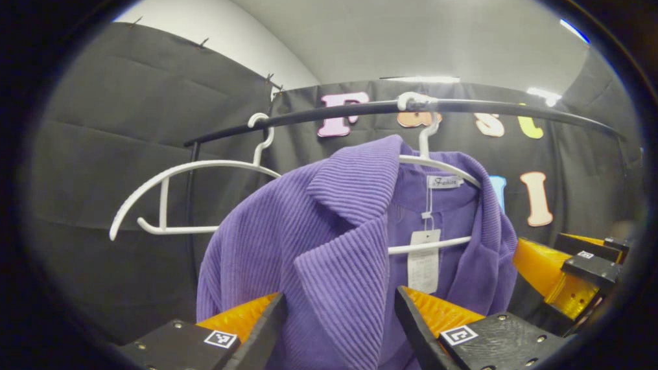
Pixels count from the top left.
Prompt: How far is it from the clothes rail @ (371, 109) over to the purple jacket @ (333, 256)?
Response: About 0.210 metres.

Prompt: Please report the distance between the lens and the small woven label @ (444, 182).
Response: 0.220 metres.

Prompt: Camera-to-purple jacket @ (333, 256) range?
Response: 0.108 metres.

